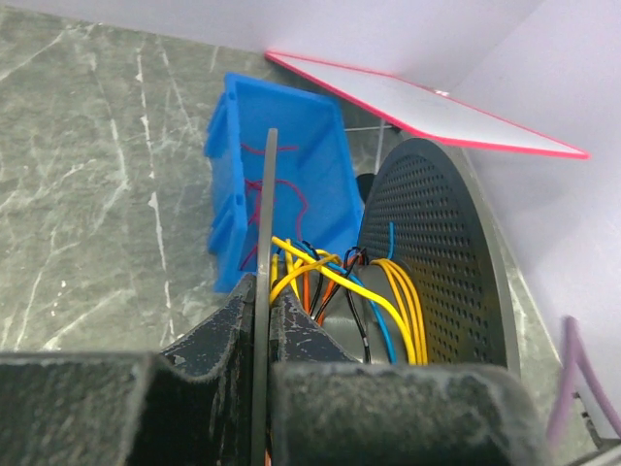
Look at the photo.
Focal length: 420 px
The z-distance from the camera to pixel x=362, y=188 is 63.6 centimetres.
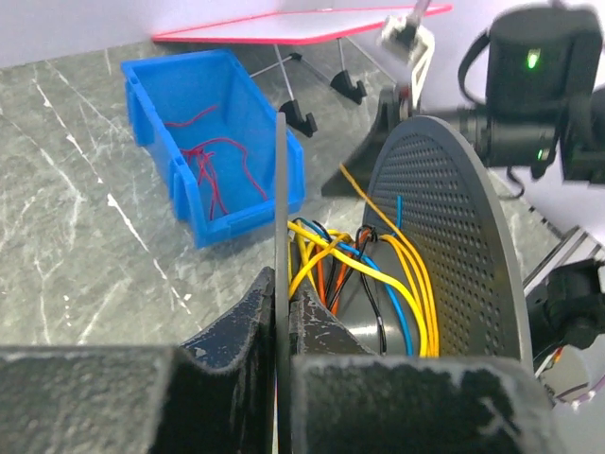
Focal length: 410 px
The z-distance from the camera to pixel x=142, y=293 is 47.0 centimetres.
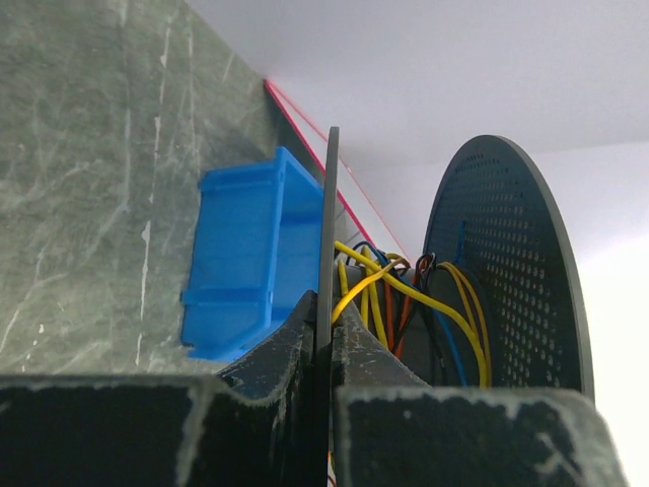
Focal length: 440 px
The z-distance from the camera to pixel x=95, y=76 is 40.7 centimetres.
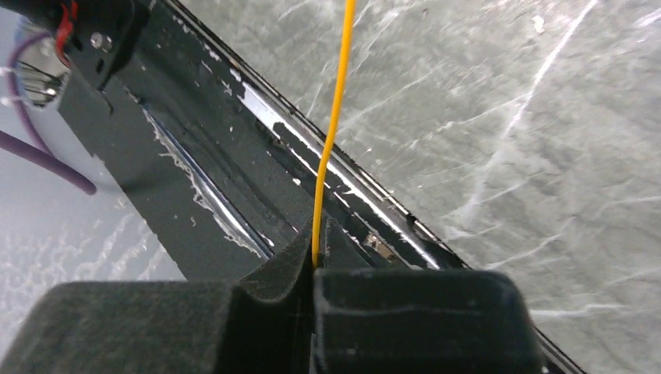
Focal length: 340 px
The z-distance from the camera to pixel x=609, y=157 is 12.0 centimetres.
